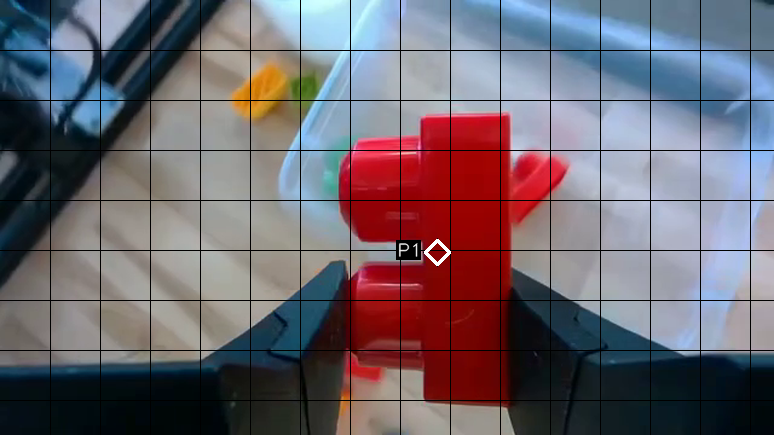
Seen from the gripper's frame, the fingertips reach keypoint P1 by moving 0.1 centimeters right, 1.9 centimeters up and 1.8 centimeters back.
